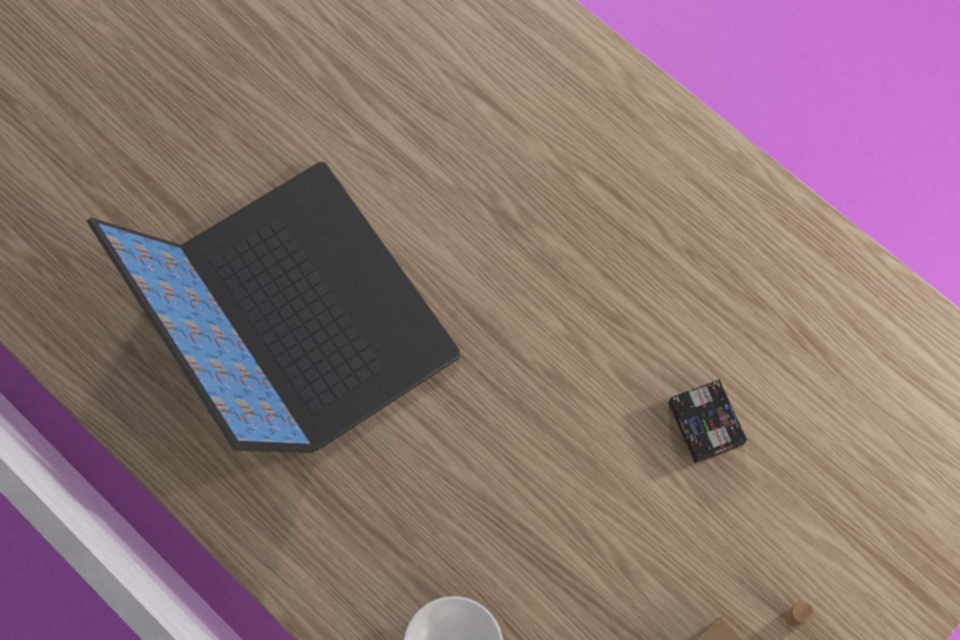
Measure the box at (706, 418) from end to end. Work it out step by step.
Real size ≈ 9.1 cm
Edge pixels: (693, 389), (721, 453)
Size in pixels = sqrt((721 - 693)^2 + (453 - 389)^2) = 70 px
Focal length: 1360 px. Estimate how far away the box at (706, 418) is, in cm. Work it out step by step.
Depth = focal length * real size / size in pixels = 1360 * 9.1 / 70 = 176.8 cm
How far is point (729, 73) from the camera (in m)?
2.662
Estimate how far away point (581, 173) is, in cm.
191.3
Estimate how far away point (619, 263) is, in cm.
186.8
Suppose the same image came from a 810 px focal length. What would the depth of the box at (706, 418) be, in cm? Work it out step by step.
Depth = focal length * real size / size in pixels = 810 * 9.1 / 70 = 105.3 cm
